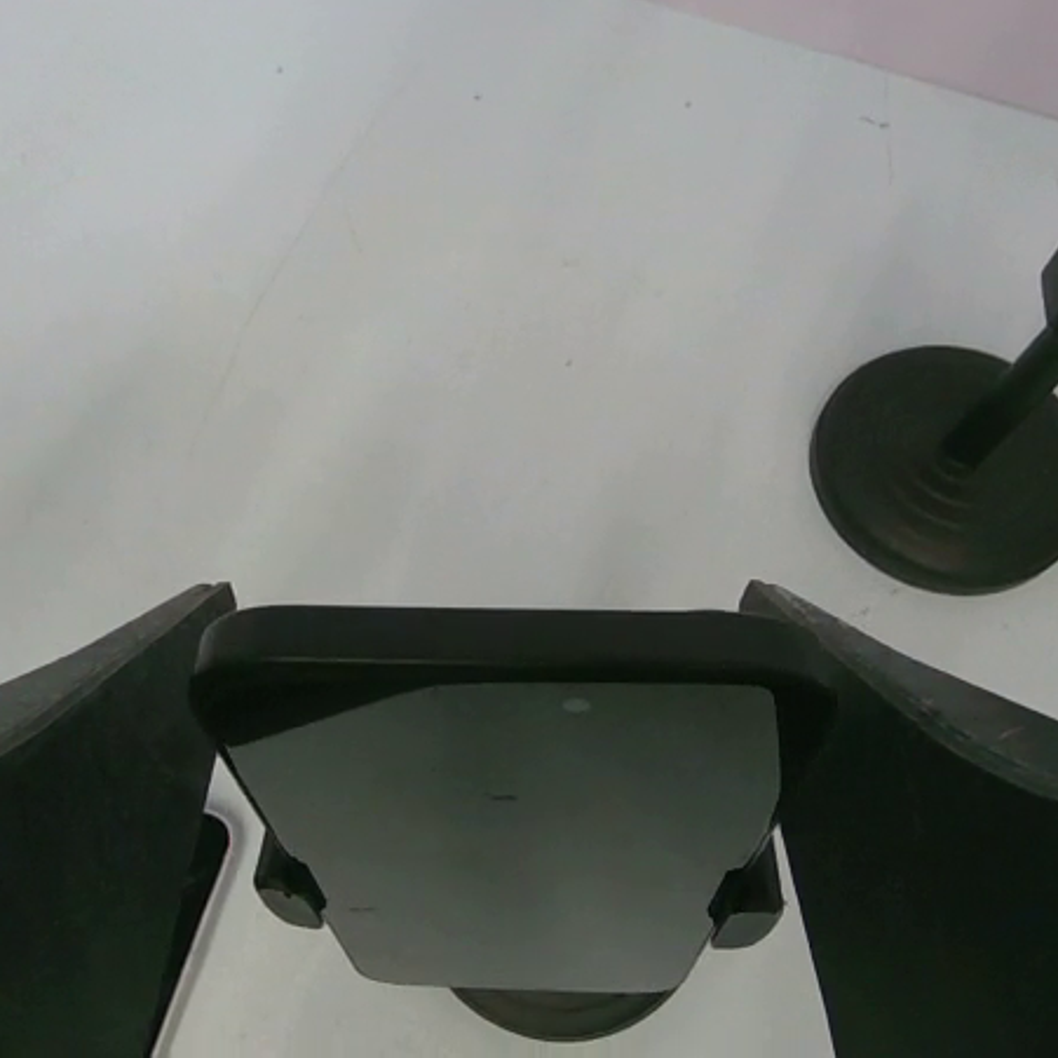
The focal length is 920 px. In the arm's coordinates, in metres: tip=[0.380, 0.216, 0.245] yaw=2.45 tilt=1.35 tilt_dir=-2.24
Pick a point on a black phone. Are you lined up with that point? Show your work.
Black phone: at (505, 836)
Spot straight below the gripper: (537, 808)
Gap right in the picture ≈ 0.004 m
Gap up in the picture ≈ -0.037 m
Picture right, in the arm's axes = (cos(yaw), sin(yaw)) = (cos(2.45), sin(2.45)) = (-0.770, 0.638)
Picture up, in the arm's axes = (-sin(yaw), cos(yaw)) = (-0.638, -0.770)
Move = gap right × picture right + gap up × picture up = 0.004 × (-0.770, 0.638) + (-0.037) × (-0.638, -0.770) = (0.021, 0.031) m
Goal = tip + move = (0.380, 0.216) + (0.021, 0.031) = (0.401, 0.247) m
Distance to move = √(0.021² + 0.031²) = 0.037 m
Lined up (within 0.02 m)? 0.037 ≥ 0.02, so no
